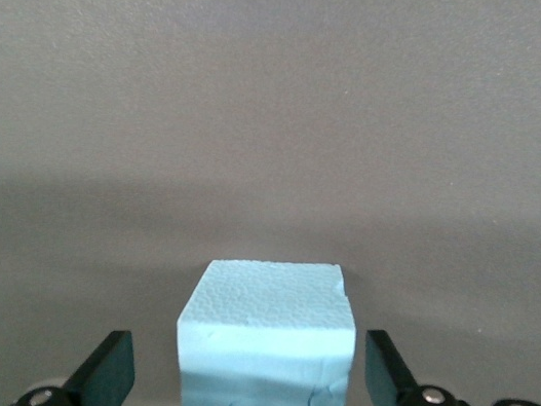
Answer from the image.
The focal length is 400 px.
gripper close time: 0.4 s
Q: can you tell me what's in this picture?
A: a pale blue foam-like block sits on a plain grey-brown surface between two dark gripper fingers.
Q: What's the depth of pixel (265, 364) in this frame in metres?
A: Looks like 0.13 m.
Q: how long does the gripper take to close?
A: it takes 0.4 s to close.
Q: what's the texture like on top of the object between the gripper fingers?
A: bumpy and dimpled, like foam
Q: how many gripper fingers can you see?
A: there are two gripper fingers.
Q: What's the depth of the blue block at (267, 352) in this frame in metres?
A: The camera is 0.13 m from the blue block at (267, 352).
